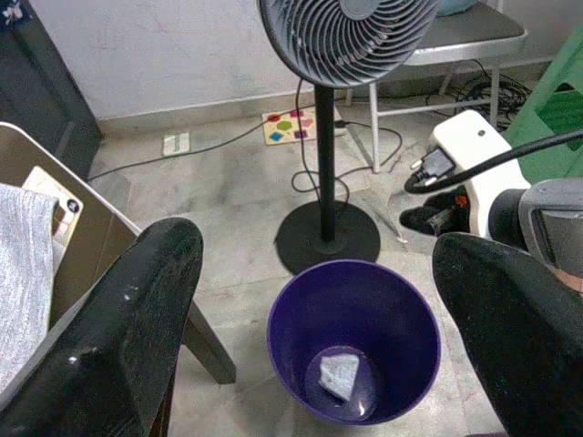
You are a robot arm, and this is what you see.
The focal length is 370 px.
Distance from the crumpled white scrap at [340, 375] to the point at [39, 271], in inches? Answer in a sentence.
A straight line from the point at [39, 271] to the crumpled white scrap at [340, 375] would be 28.2 in long.
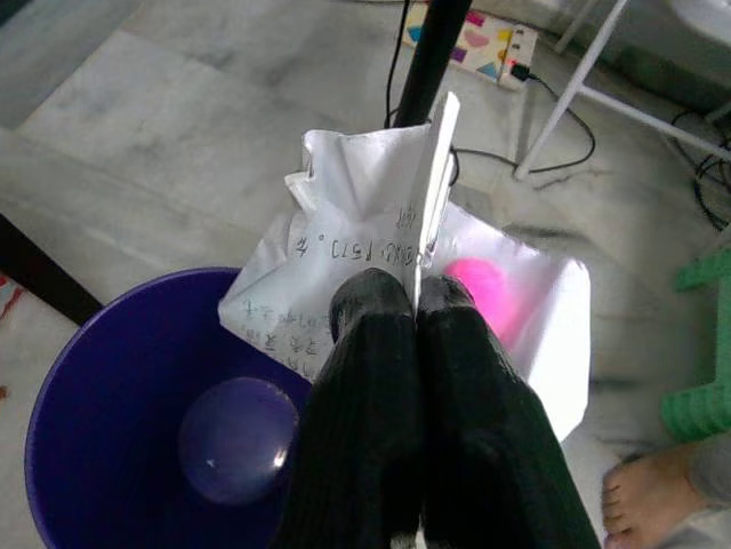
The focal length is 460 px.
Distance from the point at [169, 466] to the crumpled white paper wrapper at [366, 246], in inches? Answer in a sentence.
A straight line from the crumpled white paper wrapper at [366, 246] to the point at [169, 466] would be 22.2 in long.
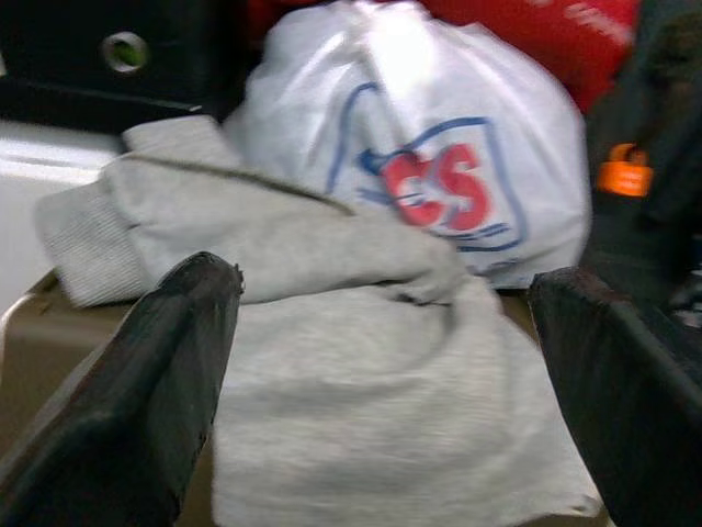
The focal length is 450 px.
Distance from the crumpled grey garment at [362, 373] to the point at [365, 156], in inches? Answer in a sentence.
A straight line from the point at [365, 156] to the crumpled grey garment at [362, 373] would be 6.8 in long.
